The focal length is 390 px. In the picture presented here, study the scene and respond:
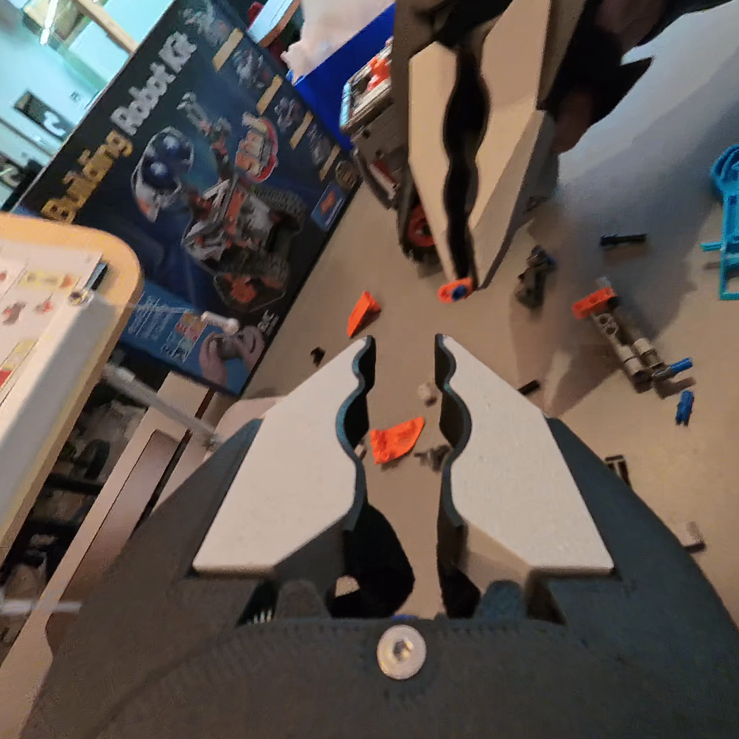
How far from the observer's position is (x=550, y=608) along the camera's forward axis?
0.182ft

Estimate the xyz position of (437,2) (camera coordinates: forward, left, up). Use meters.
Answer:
(0.160, -0.028, 0.148)

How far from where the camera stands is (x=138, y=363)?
134.8 cm

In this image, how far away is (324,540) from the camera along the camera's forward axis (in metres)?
0.07

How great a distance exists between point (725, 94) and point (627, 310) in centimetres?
16.1

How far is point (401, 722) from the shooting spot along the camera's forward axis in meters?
0.04

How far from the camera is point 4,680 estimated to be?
503 mm

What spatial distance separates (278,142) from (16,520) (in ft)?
1.30

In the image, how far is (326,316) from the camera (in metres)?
0.41

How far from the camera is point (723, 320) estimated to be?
177 mm

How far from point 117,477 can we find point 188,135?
0.45 meters

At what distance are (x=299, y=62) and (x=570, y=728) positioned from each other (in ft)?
1.99

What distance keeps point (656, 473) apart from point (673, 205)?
0.16 metres

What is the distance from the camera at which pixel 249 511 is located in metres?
0.07

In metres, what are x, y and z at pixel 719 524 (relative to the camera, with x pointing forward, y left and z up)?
(0.145, -0.144, -0.064)

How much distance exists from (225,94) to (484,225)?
0.37 m

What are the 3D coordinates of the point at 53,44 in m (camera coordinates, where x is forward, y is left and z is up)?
(5.480, 3.947, 4.099)

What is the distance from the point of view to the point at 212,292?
41.7 centimetres
